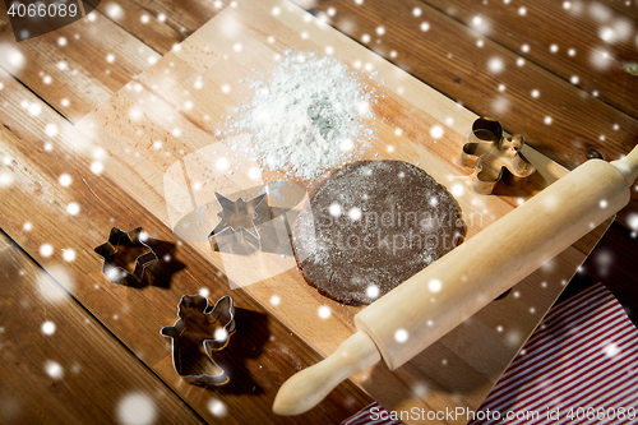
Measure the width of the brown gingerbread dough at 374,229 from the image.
13.9 cm

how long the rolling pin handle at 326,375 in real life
8.3 cm

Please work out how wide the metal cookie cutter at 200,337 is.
5.7 cm

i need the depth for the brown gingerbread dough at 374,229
51.4 cm

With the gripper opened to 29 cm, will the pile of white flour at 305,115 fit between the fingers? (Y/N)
Y

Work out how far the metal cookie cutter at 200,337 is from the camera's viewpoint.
51.9 cm

